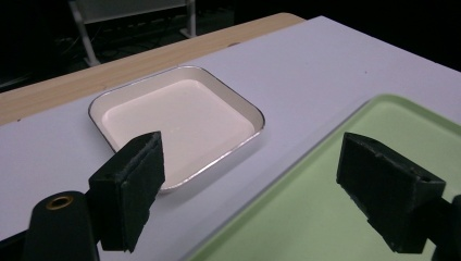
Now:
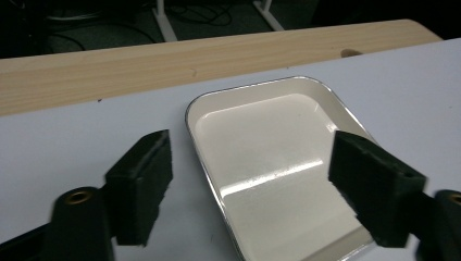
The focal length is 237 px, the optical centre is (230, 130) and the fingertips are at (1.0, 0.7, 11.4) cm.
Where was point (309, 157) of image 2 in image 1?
[199, 123]
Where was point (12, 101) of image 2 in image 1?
out of view
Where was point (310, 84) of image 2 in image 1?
[191, 70]
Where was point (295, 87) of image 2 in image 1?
[180, 75]
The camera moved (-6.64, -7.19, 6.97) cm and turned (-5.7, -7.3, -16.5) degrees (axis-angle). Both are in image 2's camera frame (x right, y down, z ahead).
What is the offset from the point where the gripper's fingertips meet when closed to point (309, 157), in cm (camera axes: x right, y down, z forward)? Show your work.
Match in image 1: (199, 123)
Lens distortion: small
With the camera's turn undone = (199, 123) rotated by (5.7, 7.3, 16.5) degrees = (235, 95)
Disparity in x = 235 - 309 = -74 px
Pixels from centre = 235 - 230 = 5 px
Depth = (focal length * move right - pixels from centre * move ahead) / disparity = (237 * (-6.64) - 5 * 6.97) / (-74) = (-1573.68 - 34.85) / (-74) = -1608.53 / (-74) = 21.7 cm
Right of the camera = (x - centre x) * depth / focal length = (309 - 230) * 21.7 / 237 = 7.2 cm
Down from the camera = (y - centre y) * depth / focal length = (157 - 130) * 21.7 / 237 = 2.5 cm
From the fingertips = (right, down, depth) - fingertips = (7.2, 2.5, 21.7) - (1.0, 0.7, 11.4) = (6.2, 1.8, 10.3) cm
Between the fingers? no
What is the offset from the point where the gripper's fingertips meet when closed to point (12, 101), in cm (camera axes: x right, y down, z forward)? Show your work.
Match in image 1: out of view, so can't triangulate
Depth by eye ≈ 21.4 cm
Right of the camera ≈ -19.9 cm
Down from the camera ≈ -2.7 cm
From the fingertips = (right, down, depth) - fingertips = (-19.9, -2.7, 21.4) - (1.0, 0.7, 11.4) = (-20.9, -3.4, 10.0) cm
Between the fingers? no
